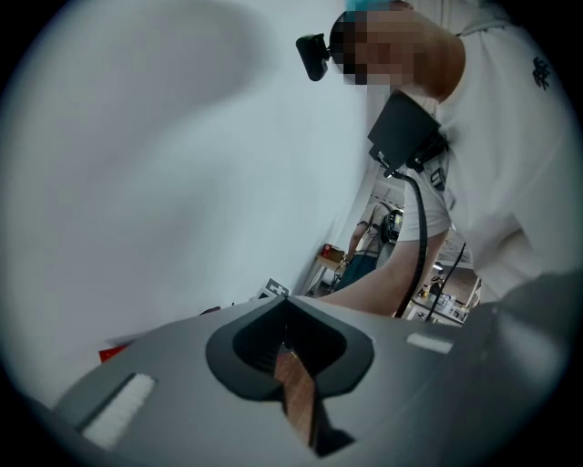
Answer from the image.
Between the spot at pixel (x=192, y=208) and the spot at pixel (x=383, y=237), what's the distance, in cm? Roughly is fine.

90

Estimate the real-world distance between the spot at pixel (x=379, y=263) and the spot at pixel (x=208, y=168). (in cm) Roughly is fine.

86

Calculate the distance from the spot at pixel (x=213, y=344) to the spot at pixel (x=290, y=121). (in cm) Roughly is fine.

44

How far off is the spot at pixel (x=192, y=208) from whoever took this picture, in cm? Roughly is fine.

21

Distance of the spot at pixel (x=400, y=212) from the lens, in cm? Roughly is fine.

78

